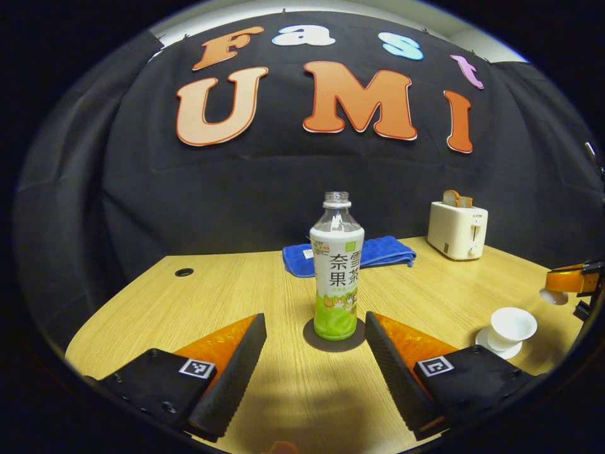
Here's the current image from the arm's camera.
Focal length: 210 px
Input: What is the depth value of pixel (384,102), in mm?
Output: 476 millimeters
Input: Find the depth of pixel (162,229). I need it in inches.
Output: 21.2 inches
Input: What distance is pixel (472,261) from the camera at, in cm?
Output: 42.7 centimeters
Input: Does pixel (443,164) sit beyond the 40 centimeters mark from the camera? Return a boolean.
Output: true
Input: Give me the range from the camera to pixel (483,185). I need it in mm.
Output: 596 millimeters
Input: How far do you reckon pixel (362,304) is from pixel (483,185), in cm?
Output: 82.2 centimeters
